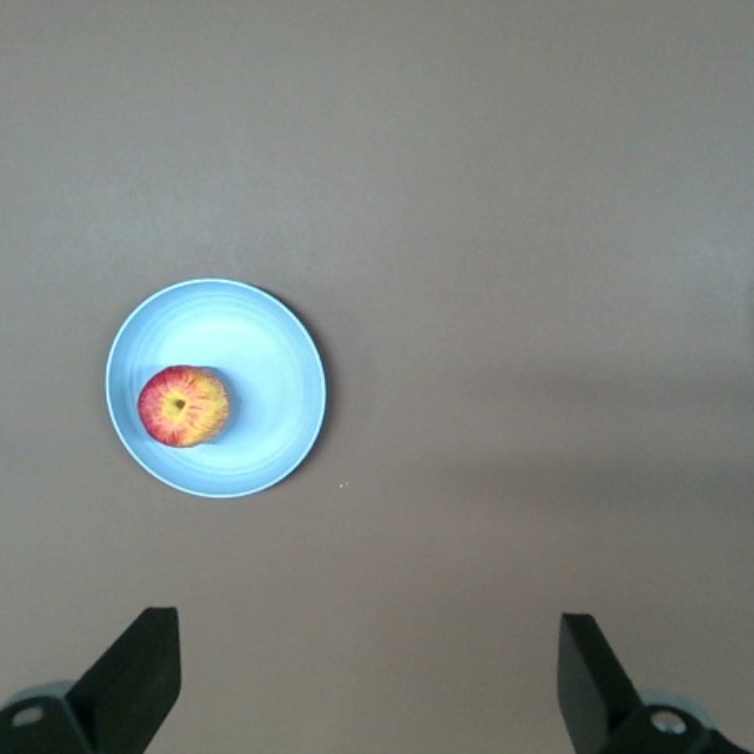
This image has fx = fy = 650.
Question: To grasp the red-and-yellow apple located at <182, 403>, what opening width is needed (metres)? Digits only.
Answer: 0.073

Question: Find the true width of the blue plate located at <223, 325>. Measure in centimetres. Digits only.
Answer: 19.8

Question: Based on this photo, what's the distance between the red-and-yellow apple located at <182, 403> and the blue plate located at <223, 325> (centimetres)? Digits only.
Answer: 8.5

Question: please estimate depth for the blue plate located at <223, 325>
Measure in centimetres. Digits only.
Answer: 58.5

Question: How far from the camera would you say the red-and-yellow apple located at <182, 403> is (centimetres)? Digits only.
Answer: 54.4

